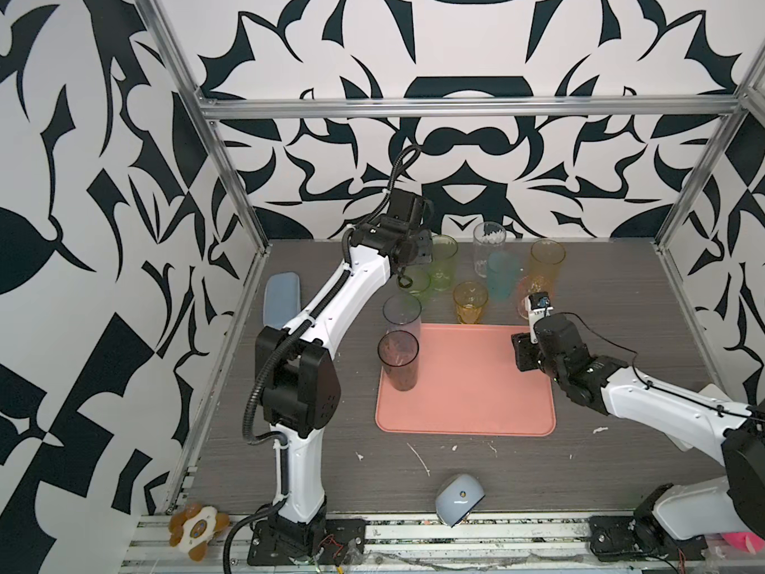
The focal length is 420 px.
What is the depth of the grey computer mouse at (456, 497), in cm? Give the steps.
Physical size ≈ 9.2 cm
Edge pixels: (437, 516), (476, 478)
Size in the image = √((476 - 437)² + (516 - 478)²) = 54 px
Distance from the camera = focal length · physical size / size in the image = 420 · 9.2 / 54 = 71.6 cm
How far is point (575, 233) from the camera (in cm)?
127.1
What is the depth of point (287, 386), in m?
0.531
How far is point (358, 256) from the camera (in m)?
0.623
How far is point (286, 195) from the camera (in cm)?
116.7
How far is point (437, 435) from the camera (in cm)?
87.7
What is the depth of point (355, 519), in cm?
77.6
